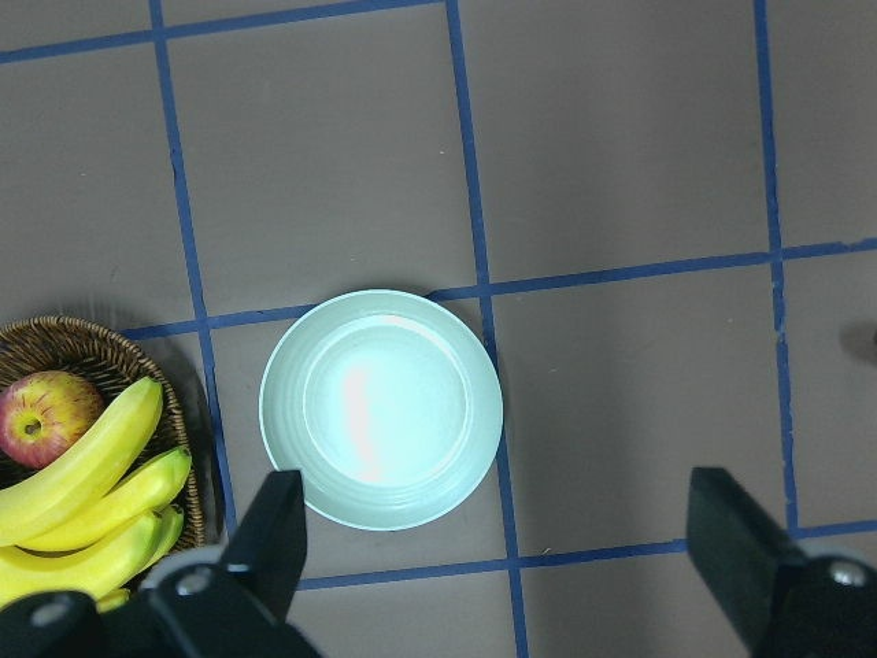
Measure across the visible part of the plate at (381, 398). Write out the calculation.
Actual size ~ 19.6 cm
Opposite edges: (300, 318), (463, 500)
Size in pixels = sqrt((463 - 300)**2 + (500 - 318)**2) = 244 px
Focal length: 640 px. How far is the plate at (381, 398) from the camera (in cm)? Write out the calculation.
Depth = focal length * actual size / size in pixels = 640 * 19.6 / 244 = 51.4 cm
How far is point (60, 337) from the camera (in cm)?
51.0
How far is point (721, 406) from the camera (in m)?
0.532
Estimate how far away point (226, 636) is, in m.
0.083
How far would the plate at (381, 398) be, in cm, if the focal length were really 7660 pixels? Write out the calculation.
Depth = focal length * actual size / size in pixels = 7660 * 19.6 / 244 = 615.3 cm
